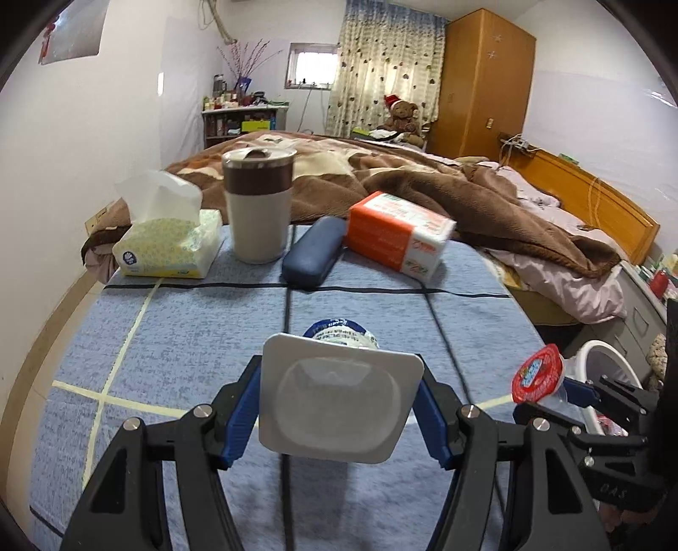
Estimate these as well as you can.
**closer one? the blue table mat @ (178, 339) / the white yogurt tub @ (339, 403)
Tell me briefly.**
Should be the white yogurt tub.

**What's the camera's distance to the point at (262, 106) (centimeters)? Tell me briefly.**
Somewhere near 173.0 cm.

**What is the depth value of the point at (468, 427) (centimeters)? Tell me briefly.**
Looks like 6.8 cm.

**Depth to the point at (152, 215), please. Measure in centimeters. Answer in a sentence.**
It's 25.8 cm away.

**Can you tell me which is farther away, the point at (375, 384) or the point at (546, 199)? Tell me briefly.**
the point at (546, 199)

